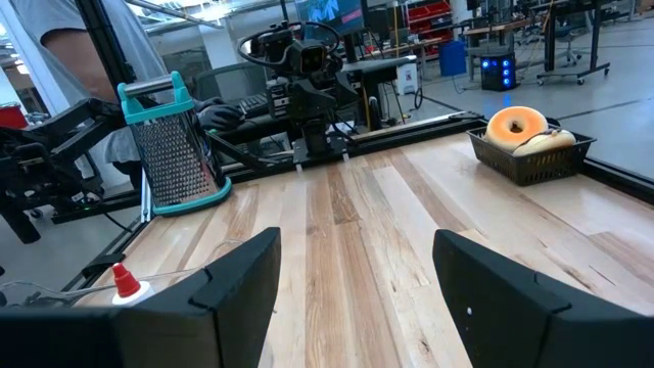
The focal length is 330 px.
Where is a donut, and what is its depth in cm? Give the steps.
Position in the image: (518, 122)
Edges: (490, 141), (537, 111)
Span in pixels = √((537 - 490)² + (141 - 111)²) = 56 px
Real span ≈ 8.1 cm
Depth = focal length × real span / span in pixels = 330 × 8.1 / 56 = 47.7 cm
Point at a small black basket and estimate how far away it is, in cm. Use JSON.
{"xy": [542, 167], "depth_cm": 47.1}
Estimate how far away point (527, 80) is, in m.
4.715
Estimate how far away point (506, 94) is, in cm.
434.4
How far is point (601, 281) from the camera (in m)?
0.295
